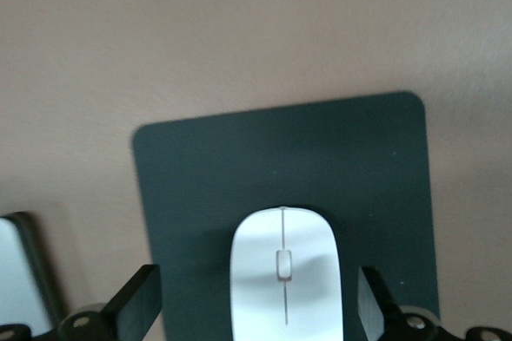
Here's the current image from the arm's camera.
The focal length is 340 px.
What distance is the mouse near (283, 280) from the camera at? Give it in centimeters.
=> around 17.3 centimetres
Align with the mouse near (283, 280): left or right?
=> right
